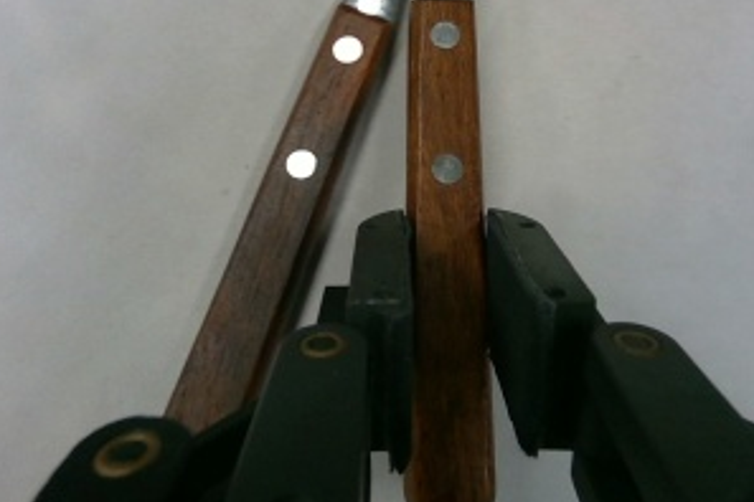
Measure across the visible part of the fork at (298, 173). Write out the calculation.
Physical size ≈ 1.3 cm
Edges: (271, 162), (330, 186)
Size in pixels = √((330 − 271)² + (186 − 162)²) = 64 px
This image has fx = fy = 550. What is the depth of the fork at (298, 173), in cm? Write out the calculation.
Depth = focal length × physical size ÷ size in pixels = 550 × 1.3 ÷ 64 = 11.2 cm
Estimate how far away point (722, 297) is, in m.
0.12
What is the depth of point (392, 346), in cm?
7.0
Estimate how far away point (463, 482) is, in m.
0.08
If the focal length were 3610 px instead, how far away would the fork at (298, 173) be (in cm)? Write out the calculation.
Depth = focal length × physical size ÷ size in pixels = 3610 × 1.3 ÷ 64 = 73.3 cm
